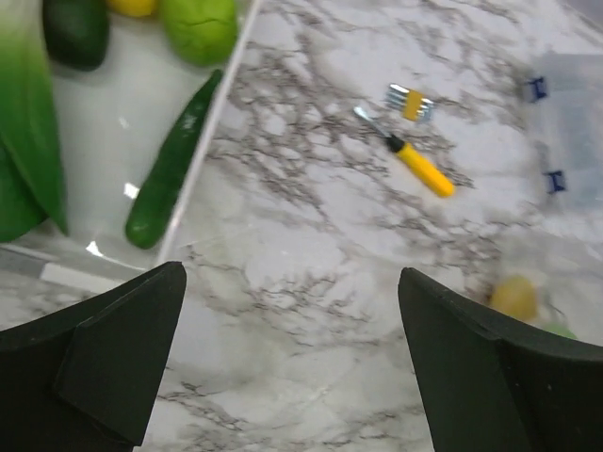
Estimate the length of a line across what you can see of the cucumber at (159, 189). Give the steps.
Actual span ≈ 13.9 cm
Edge pixels: (138, 246), (196, 92)
Span in the image = √((196 − 138)² + (246 − 92)²) = 165 px
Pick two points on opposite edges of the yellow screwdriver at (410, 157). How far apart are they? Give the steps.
Actual span ≈ 14.6 cm
Edge pixels: (356, 106), (450, 194)
Span in the image = √((450 − 356)² + (194 − 106)²) = 129 px
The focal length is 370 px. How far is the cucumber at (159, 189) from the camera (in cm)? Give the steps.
Depth = focal length × actual span ÷ span in the image = 370 × 13.9 ÷ 165 = 31.2 cm
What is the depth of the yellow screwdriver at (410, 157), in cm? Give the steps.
Depth = focal length × actual span ÷ span in the image = 370 × 14.6 ÷ 129 = 41.9 cm
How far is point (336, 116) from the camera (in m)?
0.393
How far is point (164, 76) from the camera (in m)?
0.332
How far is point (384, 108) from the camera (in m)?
0.415
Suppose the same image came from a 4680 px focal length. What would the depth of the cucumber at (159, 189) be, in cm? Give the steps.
Depth = focal length × actual span ÷ span in the image = 4680 × 13.9 ÷ 165 = 394.3 cm
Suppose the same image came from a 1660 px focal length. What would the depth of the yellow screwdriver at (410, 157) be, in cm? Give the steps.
Depth = focal length × actual span ÷ span in the image = 1660 × 14.6 ÷ 129 = 187.9 cm
